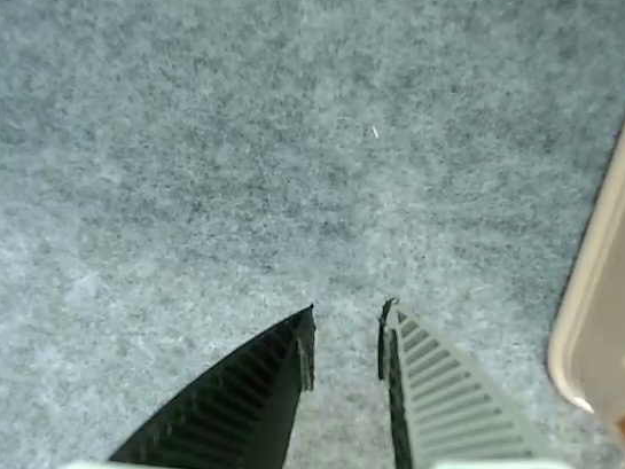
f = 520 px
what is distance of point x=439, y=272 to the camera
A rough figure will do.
13 centimeters
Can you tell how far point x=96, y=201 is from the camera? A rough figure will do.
13 centimeters
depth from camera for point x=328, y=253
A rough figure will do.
13 centimeters
